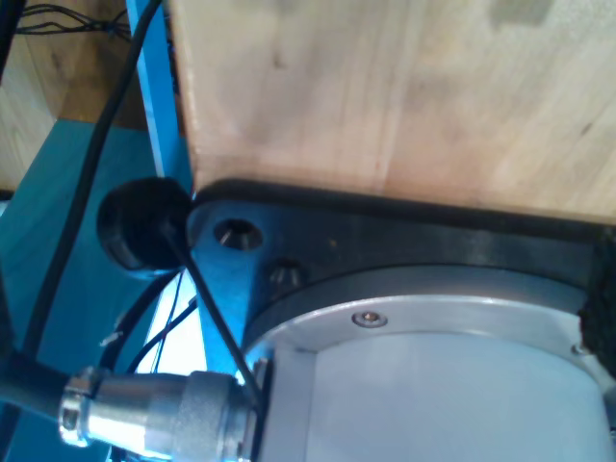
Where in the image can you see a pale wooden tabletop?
(404, 96)
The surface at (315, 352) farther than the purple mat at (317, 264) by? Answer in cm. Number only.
Not in the image.
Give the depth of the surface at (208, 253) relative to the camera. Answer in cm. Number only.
13.5
